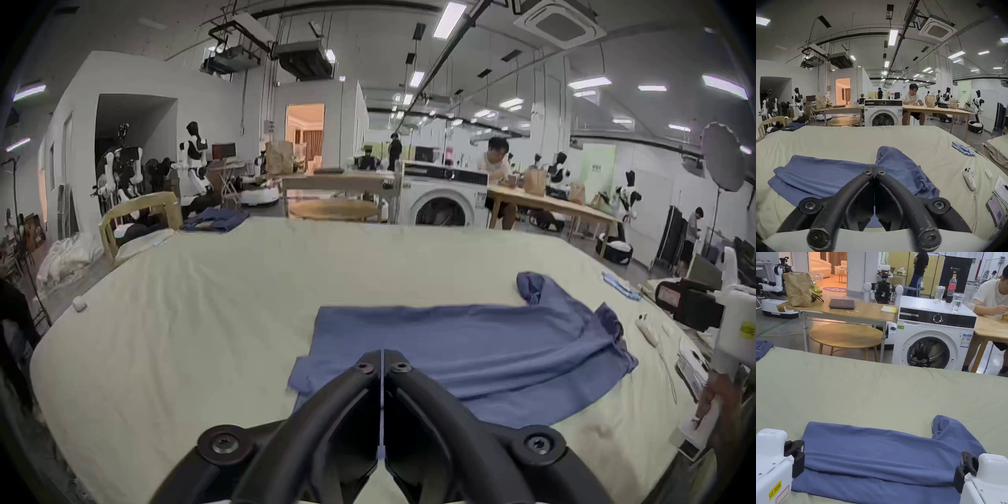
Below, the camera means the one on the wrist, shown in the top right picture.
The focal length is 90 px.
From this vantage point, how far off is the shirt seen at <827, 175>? 29.7 cm
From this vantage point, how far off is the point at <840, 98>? 640.2 cm
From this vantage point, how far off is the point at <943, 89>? 505.8 cm
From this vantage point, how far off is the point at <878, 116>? 141.9 cm
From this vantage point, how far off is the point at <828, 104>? 160.2 cm
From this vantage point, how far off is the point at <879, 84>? 762.8 cm
